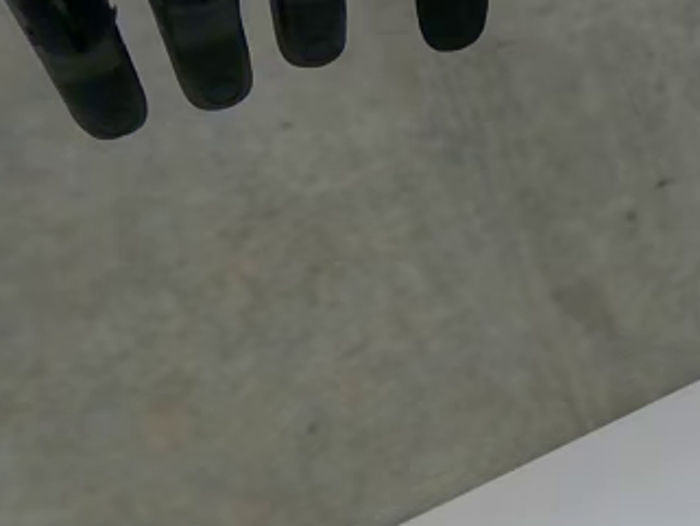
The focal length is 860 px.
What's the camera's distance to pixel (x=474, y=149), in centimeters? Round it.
Its depth is about 68 cm.
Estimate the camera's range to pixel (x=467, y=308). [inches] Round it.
Close to 26 in.
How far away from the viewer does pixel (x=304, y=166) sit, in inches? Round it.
Estimated at 26 in.
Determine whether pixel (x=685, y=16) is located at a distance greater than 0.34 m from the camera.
Yes
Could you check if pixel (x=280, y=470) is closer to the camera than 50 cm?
No
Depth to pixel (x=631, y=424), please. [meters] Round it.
The camera is 0.64 m from pixel (x=631, y=424).
